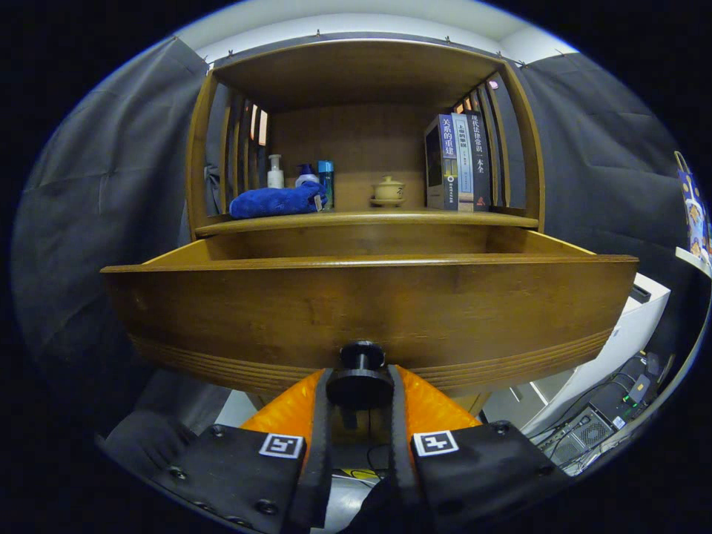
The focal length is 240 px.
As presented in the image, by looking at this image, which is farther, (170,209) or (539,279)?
(170,209)

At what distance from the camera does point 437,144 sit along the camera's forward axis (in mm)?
443

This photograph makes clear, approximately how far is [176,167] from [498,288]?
1.163 meters

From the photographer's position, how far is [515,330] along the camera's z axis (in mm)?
153

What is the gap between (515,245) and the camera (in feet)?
1.028

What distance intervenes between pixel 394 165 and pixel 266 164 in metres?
0.357

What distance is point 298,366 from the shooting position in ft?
0.529

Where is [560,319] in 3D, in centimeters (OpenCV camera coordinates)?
(17.6, 4.9, 14.9)

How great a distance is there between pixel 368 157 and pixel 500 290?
608 mm

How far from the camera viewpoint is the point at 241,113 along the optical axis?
404mm

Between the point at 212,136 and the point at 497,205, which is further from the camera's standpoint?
the point at 212,136

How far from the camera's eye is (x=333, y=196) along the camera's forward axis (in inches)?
24.25

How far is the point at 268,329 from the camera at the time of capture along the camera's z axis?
156 millimetres

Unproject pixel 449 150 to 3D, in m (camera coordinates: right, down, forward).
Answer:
(0.188, -0.276, 0.416)

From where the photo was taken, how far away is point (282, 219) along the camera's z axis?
1.068ft

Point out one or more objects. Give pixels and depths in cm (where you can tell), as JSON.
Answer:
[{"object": "pump bottle", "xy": [275, 172], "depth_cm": 58.5}, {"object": "wooden drawer", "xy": [370, 311], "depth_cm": 14.8}, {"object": "folded blue towel", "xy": [277, 201], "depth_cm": 41.5}, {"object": "white box", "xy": [630, 326]}, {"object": "countertop", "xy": [366, 219], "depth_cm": 31.0}, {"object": "small lidded teacup", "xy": [388, 190], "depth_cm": 54.7}]

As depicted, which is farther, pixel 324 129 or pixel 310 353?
pixel 324 129

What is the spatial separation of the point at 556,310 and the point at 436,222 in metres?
0.201
